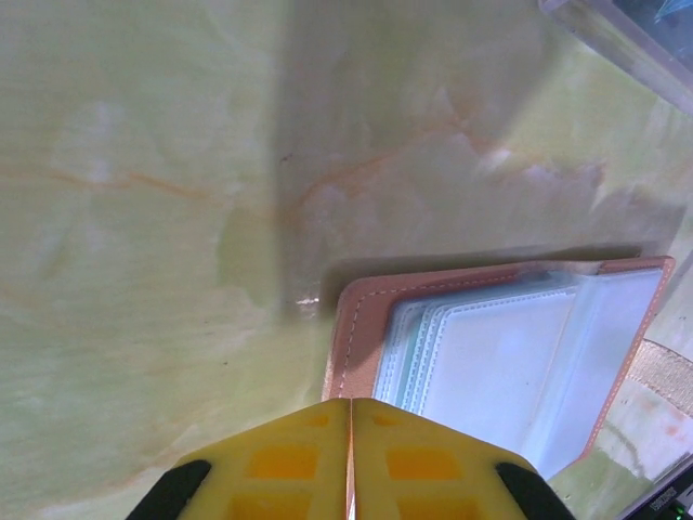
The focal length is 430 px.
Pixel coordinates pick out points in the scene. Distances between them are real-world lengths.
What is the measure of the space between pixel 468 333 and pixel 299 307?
4.3cm

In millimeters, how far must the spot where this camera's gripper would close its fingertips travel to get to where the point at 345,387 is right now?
4

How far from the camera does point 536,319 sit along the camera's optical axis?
11.9 centimetres

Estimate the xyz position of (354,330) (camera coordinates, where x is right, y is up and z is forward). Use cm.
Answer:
(0.2, -1.6, 9.4)

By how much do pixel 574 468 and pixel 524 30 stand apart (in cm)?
22.5

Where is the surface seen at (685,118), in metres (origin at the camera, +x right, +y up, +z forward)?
(0.120, 0.050, 0.150)

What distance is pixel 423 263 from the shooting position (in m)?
0.105

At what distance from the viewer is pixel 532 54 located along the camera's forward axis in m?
0.099

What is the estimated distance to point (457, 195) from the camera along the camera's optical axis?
0.338 feet

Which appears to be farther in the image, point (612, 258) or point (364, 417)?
point (612, 258)

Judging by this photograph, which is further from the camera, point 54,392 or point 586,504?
point 586,504

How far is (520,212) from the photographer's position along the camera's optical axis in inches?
4.67

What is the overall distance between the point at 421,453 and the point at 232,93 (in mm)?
66

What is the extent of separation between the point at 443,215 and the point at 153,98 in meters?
0.067

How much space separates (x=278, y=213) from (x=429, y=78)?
4.2 centimetres

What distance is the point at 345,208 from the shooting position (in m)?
0.087

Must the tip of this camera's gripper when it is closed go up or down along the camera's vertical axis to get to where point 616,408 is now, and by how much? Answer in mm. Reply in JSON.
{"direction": "down", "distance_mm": 50}

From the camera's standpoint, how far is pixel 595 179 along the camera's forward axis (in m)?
0.133

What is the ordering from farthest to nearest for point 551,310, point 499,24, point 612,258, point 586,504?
1. point 586,504
2. point 612,258
3. point 551,310
4. point 499,24

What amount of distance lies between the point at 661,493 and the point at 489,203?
1.401ft

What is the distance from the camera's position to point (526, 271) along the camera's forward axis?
0.126m

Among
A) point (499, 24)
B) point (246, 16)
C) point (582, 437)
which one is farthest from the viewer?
point (582, 437)

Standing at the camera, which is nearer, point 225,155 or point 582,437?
point 225,155

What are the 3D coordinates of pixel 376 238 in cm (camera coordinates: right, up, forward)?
(0.7, 0.5, 9.4)

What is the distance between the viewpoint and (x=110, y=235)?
0.066 m

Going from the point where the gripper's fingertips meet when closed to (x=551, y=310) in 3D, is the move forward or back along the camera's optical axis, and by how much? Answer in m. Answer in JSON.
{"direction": "forward", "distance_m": 0.026}

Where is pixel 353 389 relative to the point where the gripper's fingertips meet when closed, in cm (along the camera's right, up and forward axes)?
(0.1, -0.1, 0.4)
